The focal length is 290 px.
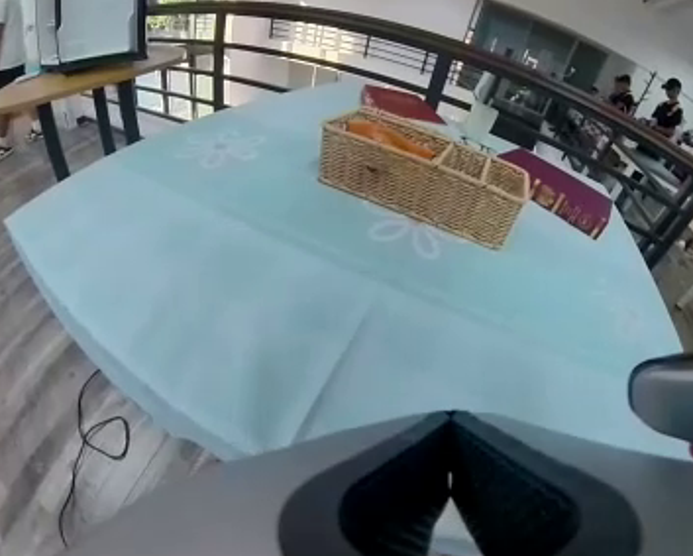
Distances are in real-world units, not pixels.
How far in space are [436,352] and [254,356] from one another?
0.537ft

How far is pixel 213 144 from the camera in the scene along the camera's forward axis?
0.518 meters

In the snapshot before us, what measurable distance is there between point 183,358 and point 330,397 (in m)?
0.130

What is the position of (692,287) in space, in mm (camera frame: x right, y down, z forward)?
(2553, 102, 1241)

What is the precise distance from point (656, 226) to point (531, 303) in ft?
4.554

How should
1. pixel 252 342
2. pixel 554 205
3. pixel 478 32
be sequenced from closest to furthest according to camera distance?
pixel 252 342, pixel 554 205, pixel 478 32

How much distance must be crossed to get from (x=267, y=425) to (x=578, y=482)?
219 mm

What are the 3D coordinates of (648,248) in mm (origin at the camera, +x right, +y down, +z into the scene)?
(1450, -145, 944)

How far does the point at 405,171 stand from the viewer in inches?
15.07

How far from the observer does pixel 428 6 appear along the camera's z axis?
4.363m

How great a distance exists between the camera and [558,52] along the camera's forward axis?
146.22 inches

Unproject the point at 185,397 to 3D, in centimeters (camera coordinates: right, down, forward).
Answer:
(-13.2, 9.2, 23.2)

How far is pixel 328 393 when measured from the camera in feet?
0.791

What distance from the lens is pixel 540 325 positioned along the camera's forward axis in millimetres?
295

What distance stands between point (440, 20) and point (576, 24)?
2.599 metres

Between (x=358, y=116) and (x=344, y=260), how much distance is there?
281mm

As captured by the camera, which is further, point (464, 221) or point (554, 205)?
point (554, 205)

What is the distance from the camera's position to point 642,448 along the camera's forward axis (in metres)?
0.179

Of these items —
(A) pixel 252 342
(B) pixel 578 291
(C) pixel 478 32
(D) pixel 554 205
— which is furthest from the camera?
(C) pixel 478 32

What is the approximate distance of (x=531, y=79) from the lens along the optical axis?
0.824 meters

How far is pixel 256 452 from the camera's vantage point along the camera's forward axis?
20.9 cm

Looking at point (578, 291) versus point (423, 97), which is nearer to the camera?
point (578, 291)
